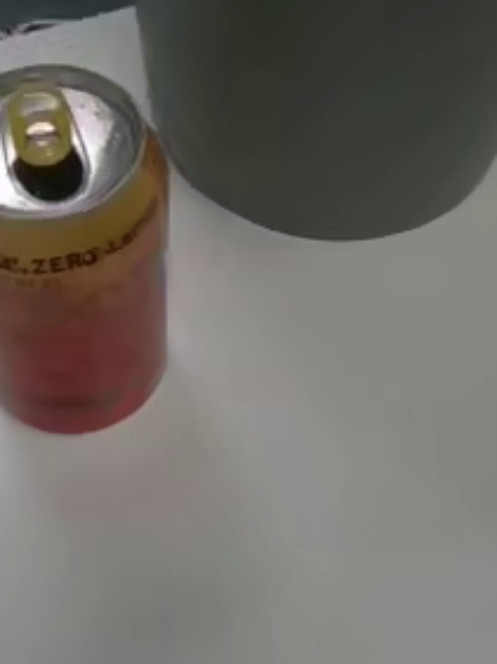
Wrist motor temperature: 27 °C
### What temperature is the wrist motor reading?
The wrist motor is reading 27 °C.

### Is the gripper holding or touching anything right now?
Nothing that can be seen

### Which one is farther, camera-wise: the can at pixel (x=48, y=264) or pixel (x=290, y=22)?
pixel (x=290, y=22)

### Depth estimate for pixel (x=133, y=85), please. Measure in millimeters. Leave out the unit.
406

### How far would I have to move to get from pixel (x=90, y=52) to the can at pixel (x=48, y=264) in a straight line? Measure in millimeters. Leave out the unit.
214

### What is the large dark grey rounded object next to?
A drink can

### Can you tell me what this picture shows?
An opened red and yellow drink can stands on a white surface near a large dark grey rounded object.

